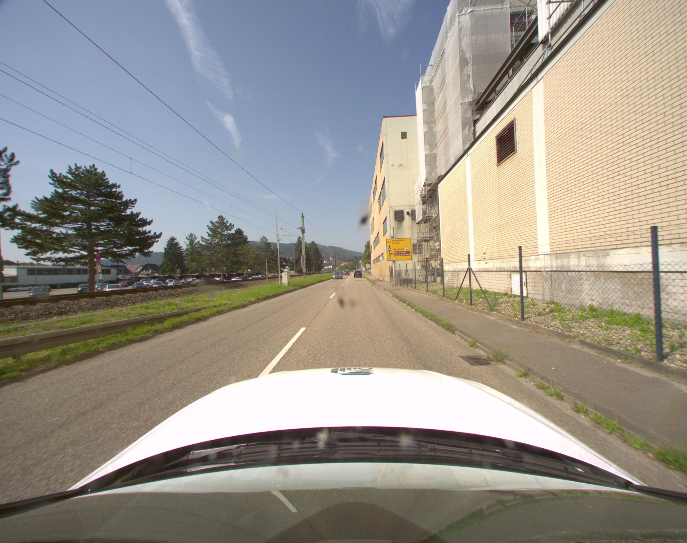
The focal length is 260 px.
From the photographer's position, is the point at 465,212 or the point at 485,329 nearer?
the point at 485,329

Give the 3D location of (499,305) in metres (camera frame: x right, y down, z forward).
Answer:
(5.01, 1.15, 8.54)

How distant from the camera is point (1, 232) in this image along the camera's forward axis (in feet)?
51.9

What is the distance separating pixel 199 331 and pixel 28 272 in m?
109

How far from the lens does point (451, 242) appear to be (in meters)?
15.9

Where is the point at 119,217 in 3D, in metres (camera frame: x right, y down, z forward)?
(-22.59, -5.15, 25.33)

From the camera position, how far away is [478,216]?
12.3m

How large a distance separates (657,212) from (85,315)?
15259 millimetres

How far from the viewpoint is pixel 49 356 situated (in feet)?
16.3

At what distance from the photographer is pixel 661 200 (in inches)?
192

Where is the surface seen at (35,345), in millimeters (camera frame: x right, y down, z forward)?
(-5668, 1357, 4654)

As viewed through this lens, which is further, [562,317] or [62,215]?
[62,215]

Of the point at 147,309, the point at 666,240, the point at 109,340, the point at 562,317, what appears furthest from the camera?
the point at 147,309

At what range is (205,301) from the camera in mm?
12306

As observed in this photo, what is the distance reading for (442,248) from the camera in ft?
58.1

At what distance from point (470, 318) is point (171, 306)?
11473mm

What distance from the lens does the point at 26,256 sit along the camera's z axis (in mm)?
22804

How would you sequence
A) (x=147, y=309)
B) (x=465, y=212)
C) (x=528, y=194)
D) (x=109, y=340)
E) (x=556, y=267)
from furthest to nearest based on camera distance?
(x=465, y=212) > (x=147, y=309) > (x=528, y=194) > (x=556, y=267) > (x=109, y=340)

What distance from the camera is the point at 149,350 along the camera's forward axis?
5.48 m

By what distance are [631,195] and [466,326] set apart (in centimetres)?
433

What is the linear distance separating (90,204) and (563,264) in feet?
112

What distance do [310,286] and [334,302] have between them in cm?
1642

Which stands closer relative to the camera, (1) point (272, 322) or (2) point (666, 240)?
(2) point (666, 240)
